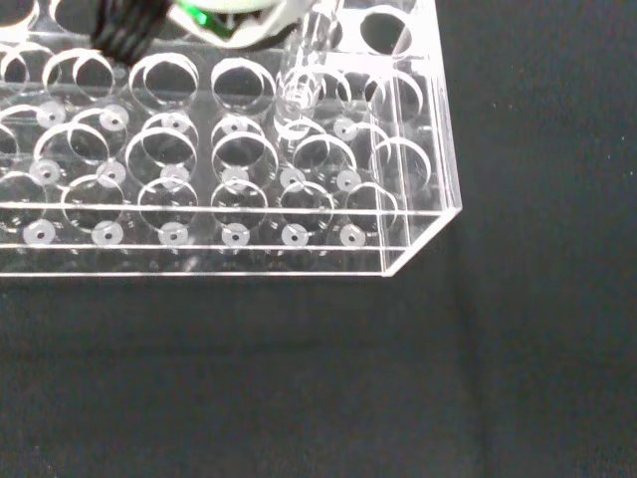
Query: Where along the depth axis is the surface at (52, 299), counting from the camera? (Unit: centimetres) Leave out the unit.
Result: 22.8
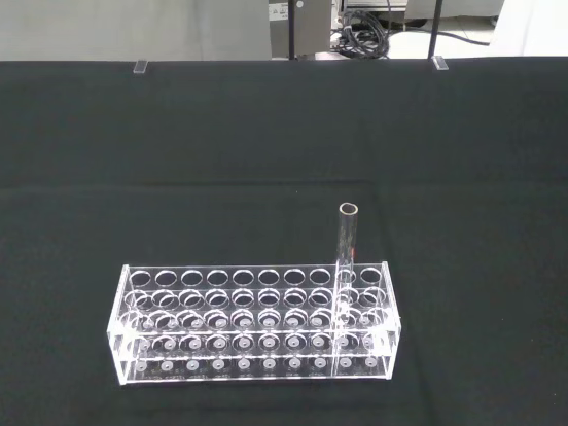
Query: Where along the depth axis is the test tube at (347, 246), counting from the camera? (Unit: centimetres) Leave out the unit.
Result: 55.7
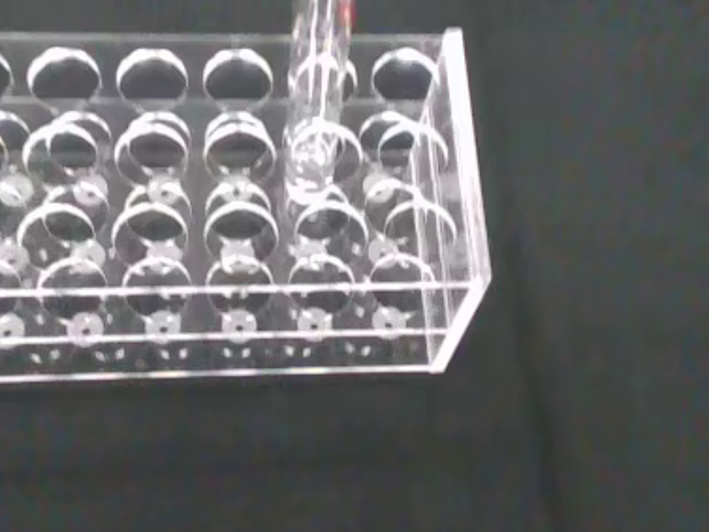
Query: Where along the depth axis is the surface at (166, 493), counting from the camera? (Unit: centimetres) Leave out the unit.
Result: 34.3
